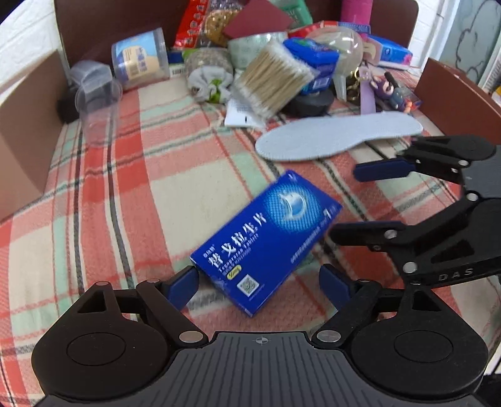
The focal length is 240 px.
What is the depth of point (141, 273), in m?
0.15
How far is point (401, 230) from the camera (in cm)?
12.0
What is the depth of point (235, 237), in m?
0.16
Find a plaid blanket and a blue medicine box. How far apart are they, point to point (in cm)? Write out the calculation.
Plaid blanket: at (124, 211), depth: about 18.2 cm
Blue medicine box: at (254, 252), depth: about 15.1 cm
Gap in the image plane: about 11.9 cm
Depth gap = 18.2 - 15.1 = 3.1 cm
Distance = sqrt(gap in the image plane^2 + depth gap^2) = sqrt(11.9^2 + 3.1^2) = 12.3 cm
